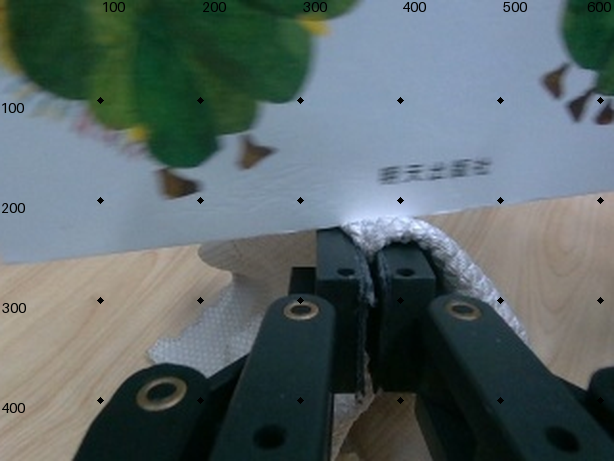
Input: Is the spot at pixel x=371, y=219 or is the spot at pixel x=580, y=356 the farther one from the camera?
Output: My answer is the spot at pixel x=580, y=356.
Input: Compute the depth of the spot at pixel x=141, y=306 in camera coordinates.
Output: The depth is 0.232 m.
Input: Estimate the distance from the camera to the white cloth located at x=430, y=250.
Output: 0.096 m or so.
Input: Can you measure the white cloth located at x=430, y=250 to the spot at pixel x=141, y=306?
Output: Best guess: 0.186 m.
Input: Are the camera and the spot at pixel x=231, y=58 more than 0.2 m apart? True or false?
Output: False.
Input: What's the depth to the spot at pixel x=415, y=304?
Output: Roughly 0.079 m from the viewpoint.
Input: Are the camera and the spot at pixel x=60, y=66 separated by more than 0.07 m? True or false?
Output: True.
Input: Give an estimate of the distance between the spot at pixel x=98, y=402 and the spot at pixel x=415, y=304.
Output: I get 0.175 m.
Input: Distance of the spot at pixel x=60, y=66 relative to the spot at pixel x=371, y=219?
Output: I'd say 0.074 m.
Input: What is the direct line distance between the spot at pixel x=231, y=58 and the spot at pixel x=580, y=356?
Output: My estimate is 0.213 m.
